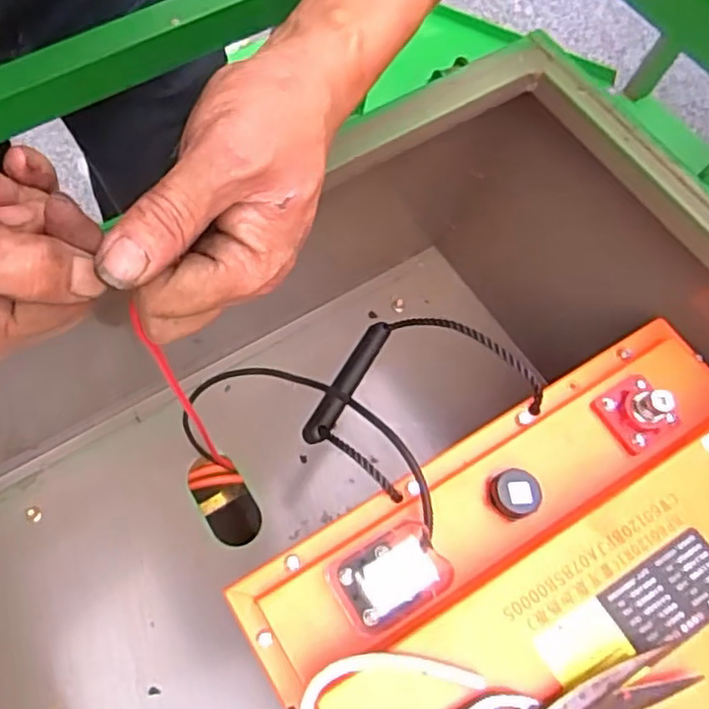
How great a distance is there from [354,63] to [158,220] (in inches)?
4.13

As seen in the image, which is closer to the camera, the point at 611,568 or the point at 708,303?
the point at 611,568

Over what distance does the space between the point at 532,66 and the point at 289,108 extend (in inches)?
9.86

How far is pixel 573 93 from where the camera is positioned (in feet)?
1.379

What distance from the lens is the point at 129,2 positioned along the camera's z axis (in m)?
0.487

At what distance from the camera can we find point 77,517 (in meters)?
0.510

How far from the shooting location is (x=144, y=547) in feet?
1.683

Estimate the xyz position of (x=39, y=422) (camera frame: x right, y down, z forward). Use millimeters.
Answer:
(-269, 58, 528)

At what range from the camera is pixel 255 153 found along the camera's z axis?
0.710ft

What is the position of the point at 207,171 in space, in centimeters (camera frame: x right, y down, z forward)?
(-5.0, -6.2, 21.5)

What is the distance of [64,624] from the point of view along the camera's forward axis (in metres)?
0.484

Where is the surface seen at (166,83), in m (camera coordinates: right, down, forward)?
(-0.168, -0.240, 0.556)

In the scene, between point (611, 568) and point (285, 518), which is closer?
point (611, 568)

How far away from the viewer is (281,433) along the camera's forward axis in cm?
57.0

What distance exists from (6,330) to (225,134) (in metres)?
0.102

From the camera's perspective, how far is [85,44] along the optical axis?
47.1 centimetres

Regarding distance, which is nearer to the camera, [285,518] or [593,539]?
[593,539]

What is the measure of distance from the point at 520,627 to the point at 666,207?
24.0 cm

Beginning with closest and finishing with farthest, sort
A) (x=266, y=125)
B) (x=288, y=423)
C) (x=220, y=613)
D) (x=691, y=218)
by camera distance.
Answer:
(x=266, y=125), (x=691, y=218), (x=220, y=613), (x=288, y=423)

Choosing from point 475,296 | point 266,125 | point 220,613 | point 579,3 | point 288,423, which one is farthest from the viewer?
point 579,3

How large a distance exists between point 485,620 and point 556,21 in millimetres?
1620

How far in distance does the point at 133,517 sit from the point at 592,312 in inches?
15.61

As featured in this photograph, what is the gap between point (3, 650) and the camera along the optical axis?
46.7cm
